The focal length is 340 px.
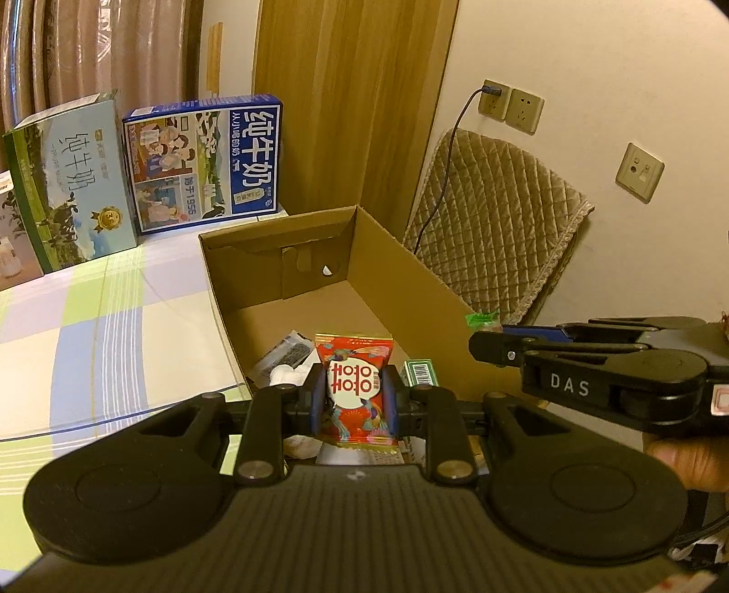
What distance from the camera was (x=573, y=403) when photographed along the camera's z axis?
0.371 ft

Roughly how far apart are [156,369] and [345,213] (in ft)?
1.026

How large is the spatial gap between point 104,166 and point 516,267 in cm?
80.0

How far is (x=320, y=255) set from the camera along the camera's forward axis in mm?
461

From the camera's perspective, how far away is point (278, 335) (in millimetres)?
428

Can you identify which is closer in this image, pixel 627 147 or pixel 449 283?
pixel 627 147

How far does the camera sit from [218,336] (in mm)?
412

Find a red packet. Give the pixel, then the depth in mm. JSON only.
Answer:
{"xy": [354, 388], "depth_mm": 146}

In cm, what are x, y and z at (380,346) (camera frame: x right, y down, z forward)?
(1.2, 2.8, 16.7)

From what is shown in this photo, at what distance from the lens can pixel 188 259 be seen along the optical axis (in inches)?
20.35

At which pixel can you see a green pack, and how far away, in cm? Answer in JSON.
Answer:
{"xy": [422, 372], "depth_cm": 34.2}

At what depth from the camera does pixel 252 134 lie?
1.741 feet

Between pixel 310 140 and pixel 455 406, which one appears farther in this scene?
pixel 310 140

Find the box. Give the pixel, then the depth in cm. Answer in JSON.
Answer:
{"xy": [424, 274], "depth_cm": 36.2}

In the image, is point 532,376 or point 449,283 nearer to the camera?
point 532,376

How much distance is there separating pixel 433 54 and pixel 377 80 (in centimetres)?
18.8

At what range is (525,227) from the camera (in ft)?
2.113

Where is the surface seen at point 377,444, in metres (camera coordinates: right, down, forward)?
(0.009, 0.065, 0.133)

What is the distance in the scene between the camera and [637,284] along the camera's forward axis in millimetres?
510

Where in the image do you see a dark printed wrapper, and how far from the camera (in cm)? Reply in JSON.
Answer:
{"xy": [292, 351], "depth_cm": 38.0}

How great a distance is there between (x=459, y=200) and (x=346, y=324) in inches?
19.35
